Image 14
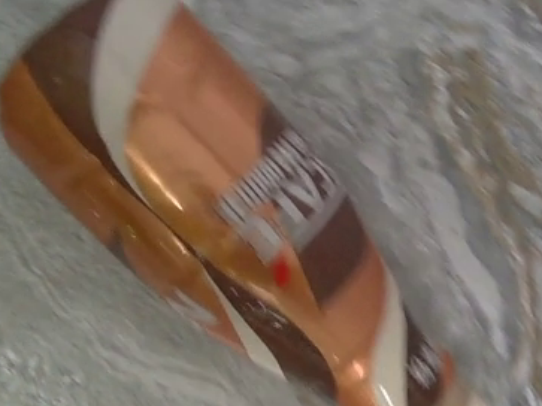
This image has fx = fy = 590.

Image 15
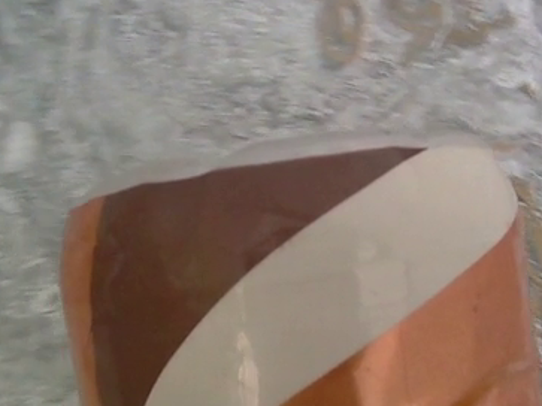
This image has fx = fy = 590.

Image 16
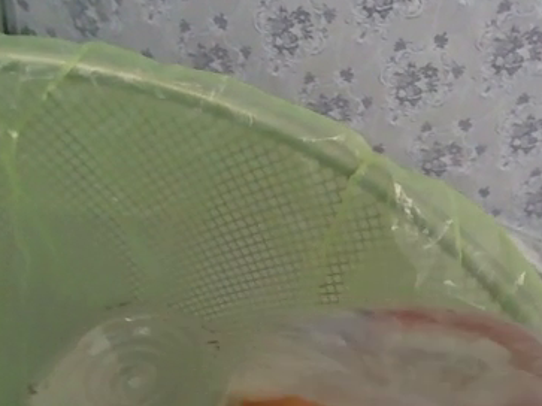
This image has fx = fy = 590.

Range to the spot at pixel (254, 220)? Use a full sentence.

The spot at pixel (254, 220) sits 6.9 in from the camera.

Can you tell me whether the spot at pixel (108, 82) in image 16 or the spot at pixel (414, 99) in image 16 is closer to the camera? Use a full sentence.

For the spot at pixel (108, 82) in image 16 versus the spot at pixel (414, 99) in image 16, closer to the camera is the spot at pixel (108, 82) in image 16.

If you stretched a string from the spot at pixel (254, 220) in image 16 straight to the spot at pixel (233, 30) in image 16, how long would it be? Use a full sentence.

distance from the spot at pixel (254, 220) in image 16 to the spot at pixel (233, 30) in image 16 is roughly 15.0 in

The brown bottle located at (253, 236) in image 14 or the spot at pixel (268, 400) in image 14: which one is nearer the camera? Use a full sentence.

Of the two, the brown bottle located at (253, 236) in image 14 and the spot at pixel (268, 400) in image 14, the one nearest the camera is the brown bottle located at (253, 236) in image 14.

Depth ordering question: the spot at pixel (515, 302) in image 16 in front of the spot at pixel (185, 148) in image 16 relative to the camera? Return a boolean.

true

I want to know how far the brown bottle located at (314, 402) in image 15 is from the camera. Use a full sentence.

The brown bottle located at (314, 402) in image 15 has a depth from the camera of 2.3 in.

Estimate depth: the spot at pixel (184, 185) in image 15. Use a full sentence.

The distance from the camera to the spot at pixel (184, 185) in image 15 comes out to 2.6 in.

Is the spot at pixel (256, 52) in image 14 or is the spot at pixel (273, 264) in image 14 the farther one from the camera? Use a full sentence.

When the spot at pixel (256, 52) in image 14 and the spot at pixel (273, 264) in image 14 are compared by camera distance, the farther is the spot at pixel (256, 52) in image 14.

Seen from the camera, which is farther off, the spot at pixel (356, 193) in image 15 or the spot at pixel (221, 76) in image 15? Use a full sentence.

Depth comparison of the spot at pixel (356, 193) in image 15 and the spot at pixel (221, 76) in image 15: the farther is the spot at pixel (221, 76) in image 15.

